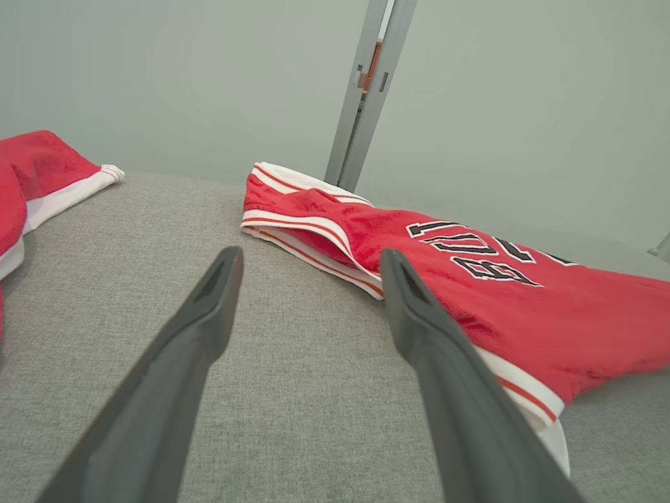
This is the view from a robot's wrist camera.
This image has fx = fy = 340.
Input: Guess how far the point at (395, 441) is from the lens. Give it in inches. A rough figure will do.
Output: about 8 in
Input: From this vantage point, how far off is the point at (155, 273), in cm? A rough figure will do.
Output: about 24 cm
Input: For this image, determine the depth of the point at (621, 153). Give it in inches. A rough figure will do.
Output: about 33 in
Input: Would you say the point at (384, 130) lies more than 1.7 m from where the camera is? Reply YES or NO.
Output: NO
